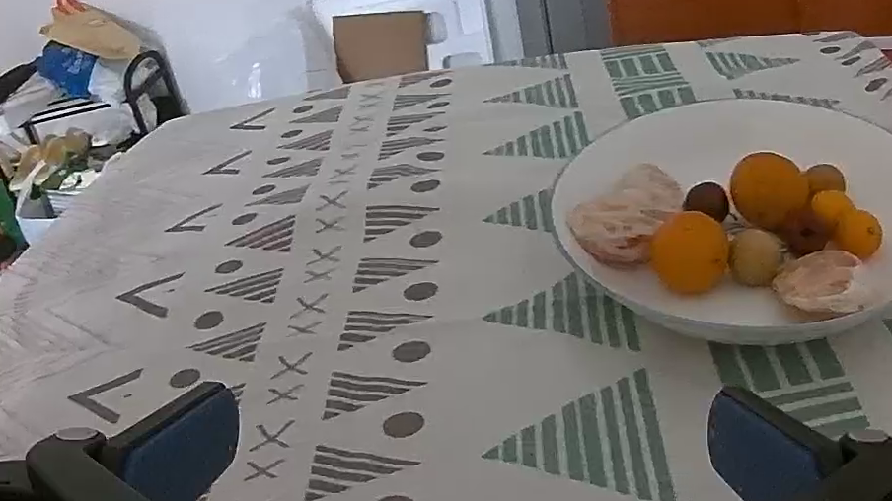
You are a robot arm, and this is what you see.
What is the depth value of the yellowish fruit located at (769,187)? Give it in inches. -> About 13.9 in
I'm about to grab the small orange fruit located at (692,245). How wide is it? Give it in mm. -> About 36 mm
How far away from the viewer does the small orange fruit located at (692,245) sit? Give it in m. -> About 0.331 m
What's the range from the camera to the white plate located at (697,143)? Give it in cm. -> About 42.2 cm
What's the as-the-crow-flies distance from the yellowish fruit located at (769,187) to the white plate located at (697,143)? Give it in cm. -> About 7.6 cm
